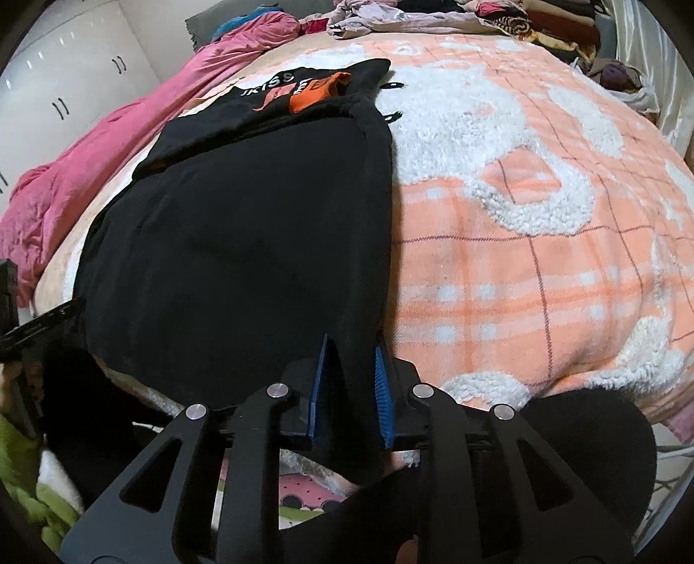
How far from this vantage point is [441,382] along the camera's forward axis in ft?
0.343

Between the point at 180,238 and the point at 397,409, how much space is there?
0.189m

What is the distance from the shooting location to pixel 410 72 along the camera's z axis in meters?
0.275

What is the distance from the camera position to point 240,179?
18.7 centimetres

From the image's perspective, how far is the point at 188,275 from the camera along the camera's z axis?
157mm

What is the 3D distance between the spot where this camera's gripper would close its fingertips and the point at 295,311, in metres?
0.033

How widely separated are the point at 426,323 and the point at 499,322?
0.113ft

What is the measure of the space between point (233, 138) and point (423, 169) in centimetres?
21.4

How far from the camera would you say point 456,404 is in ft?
0.227

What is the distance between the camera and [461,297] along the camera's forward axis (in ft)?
0.380

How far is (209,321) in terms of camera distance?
0.140 metres

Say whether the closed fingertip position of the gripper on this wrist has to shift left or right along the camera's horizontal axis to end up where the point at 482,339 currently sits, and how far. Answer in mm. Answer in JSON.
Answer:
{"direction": "right", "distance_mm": 59}

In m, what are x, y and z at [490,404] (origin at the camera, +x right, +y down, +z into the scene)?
(0.062, 0.055, 0.093)

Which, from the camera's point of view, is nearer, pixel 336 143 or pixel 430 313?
pixel 430 313

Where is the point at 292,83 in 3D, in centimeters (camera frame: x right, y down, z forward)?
(-7.3, -25.8, 28.7)

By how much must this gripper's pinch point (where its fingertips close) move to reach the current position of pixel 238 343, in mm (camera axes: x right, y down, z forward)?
(-58, -1, 1)

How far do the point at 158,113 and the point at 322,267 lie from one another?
88.2cm

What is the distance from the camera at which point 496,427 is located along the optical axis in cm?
5.8

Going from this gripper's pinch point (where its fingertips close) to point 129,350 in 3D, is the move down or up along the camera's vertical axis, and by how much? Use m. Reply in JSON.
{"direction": "down", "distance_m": 0.020}

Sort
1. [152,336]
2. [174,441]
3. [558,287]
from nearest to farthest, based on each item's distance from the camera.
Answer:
[174,441] < [558,287] < [152,336]

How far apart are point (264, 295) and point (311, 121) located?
0.562 ft

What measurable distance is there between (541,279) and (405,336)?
0.074 metres

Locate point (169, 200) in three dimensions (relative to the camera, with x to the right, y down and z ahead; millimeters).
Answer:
(-165, -71, 202)

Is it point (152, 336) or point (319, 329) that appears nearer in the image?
point (319, 329)

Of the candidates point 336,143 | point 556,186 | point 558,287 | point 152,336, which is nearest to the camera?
point 558,287

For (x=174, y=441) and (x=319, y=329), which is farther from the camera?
(x=319, y=329)

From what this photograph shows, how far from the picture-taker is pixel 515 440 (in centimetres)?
5.2
